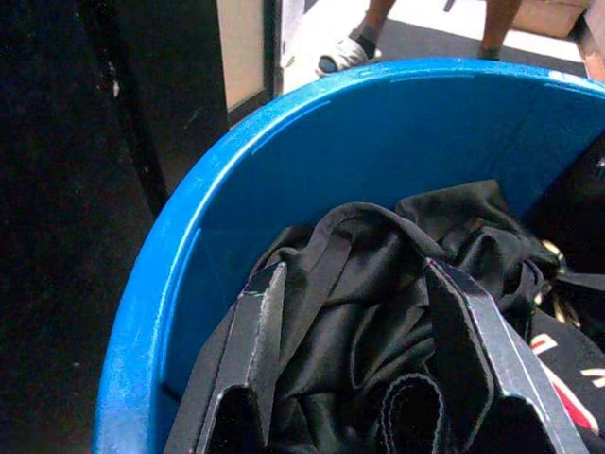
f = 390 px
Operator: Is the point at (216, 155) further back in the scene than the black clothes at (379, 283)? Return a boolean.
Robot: False
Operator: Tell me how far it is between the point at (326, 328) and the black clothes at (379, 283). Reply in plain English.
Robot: They're about 3.8 cm apart.
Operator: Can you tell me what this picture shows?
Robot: A gripper reaches into a round blue bin holding dark fabric, with a person's legs visible in the background.
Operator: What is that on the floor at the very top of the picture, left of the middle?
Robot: It is a person's foot in a light-coloured shoe with a dark sock.
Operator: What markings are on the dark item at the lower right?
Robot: White and red markings
